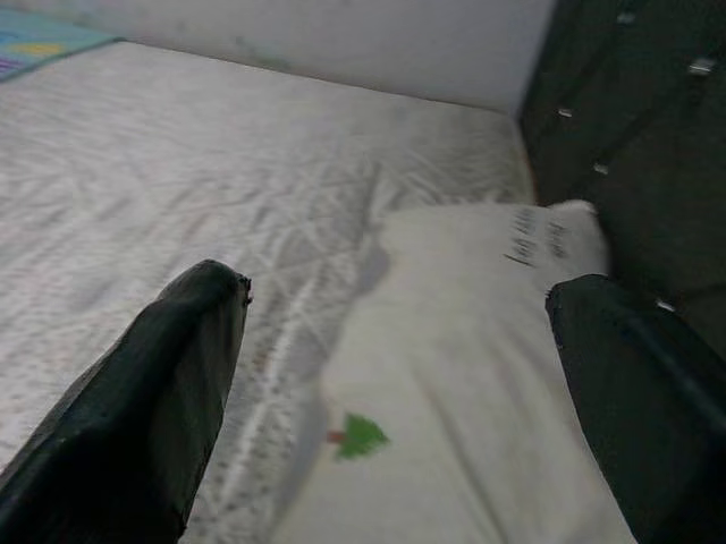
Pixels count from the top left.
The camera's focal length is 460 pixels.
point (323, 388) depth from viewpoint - 45.1 centimetres
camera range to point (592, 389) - 8.7 centimetres
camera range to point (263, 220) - 79.8 centimetres
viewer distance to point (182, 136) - 98.9 centimetres
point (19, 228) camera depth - 70.7 centimetres
